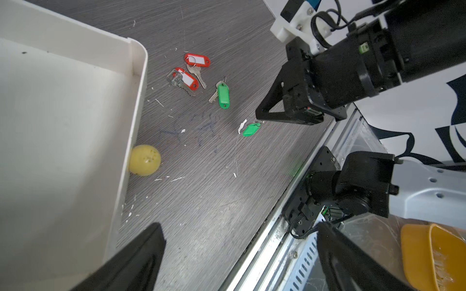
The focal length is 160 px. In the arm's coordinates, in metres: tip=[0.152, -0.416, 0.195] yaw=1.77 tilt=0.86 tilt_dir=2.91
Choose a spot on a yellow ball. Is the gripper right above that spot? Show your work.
Yellow ball: pixel (145, 164)
Where the gripper would land: (187, 208)
Error right in the picture: about -0.057 m
Error up in the picture: about 0.044 m
Picture right, in the arm's axes = (cos(yaw), sin(yaw)) = (cos(1.77), sin(1.77)) = (-0.198, 0.980)
Picture up, in the arm's axes = (-sin(yaw), cos(yaw)) = (-0.980, -0.198)
Move = error right * picture right + error up * picture up = -0.057 * (-0.198, 0.980) + 0.044 * (-0.980, -0.198) = (-0.032, -0.065) m
Goal = tip + move = (0.152, -0.416) + (-0.032, -0.065) = (0.120, -0.481) m
Length of the move = sqrt((-0.032)^2 + (-0.065)^2) = 0.072 m
Lined up (within 0.02 m)? 0.072 >= 0.02, so no
